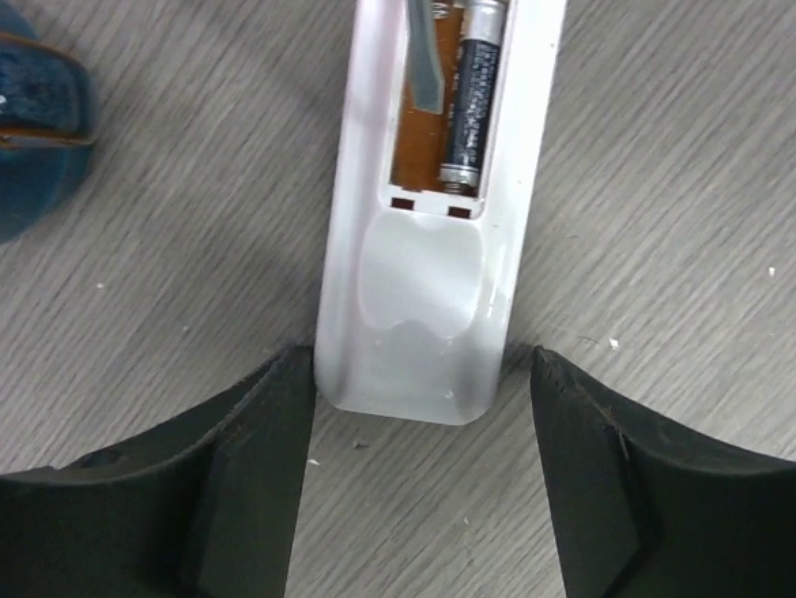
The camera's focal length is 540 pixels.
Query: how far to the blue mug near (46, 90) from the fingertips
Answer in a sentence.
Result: Right now, the blue mug near (46, 90) is 0.101 meters from the gripper tips.
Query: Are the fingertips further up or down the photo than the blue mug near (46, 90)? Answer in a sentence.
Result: The fingertips are further down in the photo.
